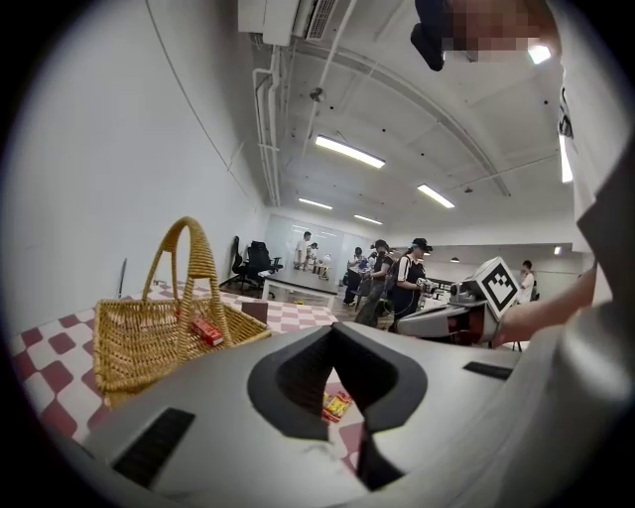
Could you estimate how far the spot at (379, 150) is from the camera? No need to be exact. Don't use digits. two thousand seven hundred eighty-six millimetres
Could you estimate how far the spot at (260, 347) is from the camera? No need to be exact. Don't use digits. sixty-eight millimetres
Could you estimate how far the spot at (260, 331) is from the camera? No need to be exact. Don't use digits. one hundred eighty-three millimetres
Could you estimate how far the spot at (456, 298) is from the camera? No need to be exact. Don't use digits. one hundred eighty-eight millimetres
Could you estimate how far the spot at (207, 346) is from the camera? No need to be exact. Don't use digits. one hundred forty-three millimetres
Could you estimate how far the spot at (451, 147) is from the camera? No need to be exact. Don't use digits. two thousand twenty-two millimetres
